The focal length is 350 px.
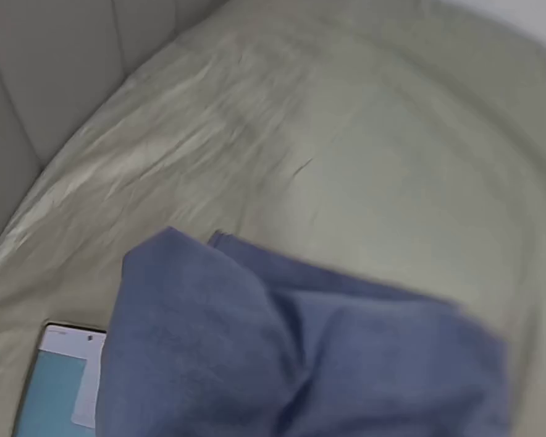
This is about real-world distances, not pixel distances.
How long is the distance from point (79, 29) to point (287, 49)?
0.25 m

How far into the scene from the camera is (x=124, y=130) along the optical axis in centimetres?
32.0

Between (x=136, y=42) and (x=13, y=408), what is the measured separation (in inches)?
16.14

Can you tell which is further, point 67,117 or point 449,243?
point 67,117

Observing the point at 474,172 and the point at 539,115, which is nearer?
the point at 474,172

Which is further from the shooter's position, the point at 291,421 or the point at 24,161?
the point at 24,161

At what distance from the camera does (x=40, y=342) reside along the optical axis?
0.599 ft

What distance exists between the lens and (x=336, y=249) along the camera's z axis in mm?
239

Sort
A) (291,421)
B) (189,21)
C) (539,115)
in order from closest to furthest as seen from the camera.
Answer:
1. (291,421)
2. (539,115)
3. (189,21)

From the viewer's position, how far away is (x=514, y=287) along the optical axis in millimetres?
227

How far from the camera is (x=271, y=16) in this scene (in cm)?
52.7

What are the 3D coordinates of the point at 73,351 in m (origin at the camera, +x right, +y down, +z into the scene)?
(-0.121, 0.073, 0.177)

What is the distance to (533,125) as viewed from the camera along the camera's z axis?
1.271 feet

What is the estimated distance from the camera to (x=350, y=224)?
0.25 metres

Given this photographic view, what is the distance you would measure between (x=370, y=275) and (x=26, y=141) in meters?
0.31

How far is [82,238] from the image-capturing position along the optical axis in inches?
9.41

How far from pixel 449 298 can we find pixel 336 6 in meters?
0.58

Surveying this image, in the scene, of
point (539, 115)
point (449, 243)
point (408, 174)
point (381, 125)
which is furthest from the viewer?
point (539, 115)

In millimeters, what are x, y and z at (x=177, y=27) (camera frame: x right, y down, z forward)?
(-140, -294, 480)

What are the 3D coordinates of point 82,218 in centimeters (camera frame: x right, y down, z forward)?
(-14.8, -0.7, 25.1)

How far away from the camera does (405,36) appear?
51.0 centimetres

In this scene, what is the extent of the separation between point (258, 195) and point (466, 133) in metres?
0.24

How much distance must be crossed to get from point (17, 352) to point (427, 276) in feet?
0.93
